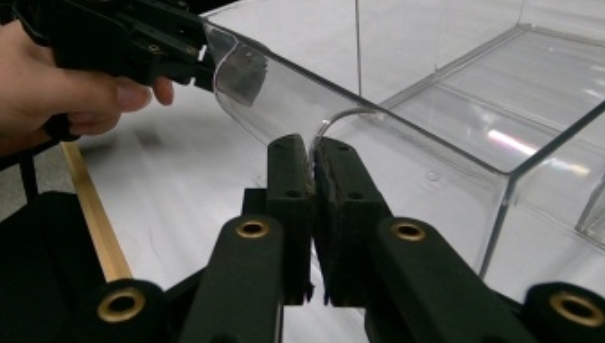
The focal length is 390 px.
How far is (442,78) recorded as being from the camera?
0.307 meters

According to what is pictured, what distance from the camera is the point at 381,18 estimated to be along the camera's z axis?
222 millimetres

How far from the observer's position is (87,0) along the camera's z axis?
18.4cm

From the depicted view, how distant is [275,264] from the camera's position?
0.064m

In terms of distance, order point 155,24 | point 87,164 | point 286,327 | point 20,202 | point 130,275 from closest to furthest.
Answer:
point 286,327
point 130,275
point 155,24
point 87,164
point 20,202

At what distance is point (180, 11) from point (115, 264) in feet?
0.517

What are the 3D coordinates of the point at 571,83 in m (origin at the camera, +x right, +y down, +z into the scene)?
(0.188, -0.062, 0.282)

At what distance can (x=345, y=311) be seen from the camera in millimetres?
176

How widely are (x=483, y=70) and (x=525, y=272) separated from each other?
18.0 centimetres

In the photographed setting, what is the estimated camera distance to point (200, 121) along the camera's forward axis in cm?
30.3

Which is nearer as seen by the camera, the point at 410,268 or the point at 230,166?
the point at 410,268

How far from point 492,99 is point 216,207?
0.203m

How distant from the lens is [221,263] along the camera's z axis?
0.063 meters

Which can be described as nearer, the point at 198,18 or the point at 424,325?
the point at 424,325

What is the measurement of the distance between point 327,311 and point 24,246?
23.9 centimetres

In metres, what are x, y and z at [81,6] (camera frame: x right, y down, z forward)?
(-0.106, -0.080, 0.177)

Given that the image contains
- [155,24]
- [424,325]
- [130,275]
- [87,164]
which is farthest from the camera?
[87,164]

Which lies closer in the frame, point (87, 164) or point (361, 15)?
point (361, 15)

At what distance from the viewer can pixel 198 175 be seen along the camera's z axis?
254 millimetres

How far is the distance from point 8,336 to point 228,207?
0.152 meters

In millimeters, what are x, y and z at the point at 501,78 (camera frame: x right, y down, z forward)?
(148, -70, 297)

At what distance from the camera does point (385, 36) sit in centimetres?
23.2

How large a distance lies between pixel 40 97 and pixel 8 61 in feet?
0.084
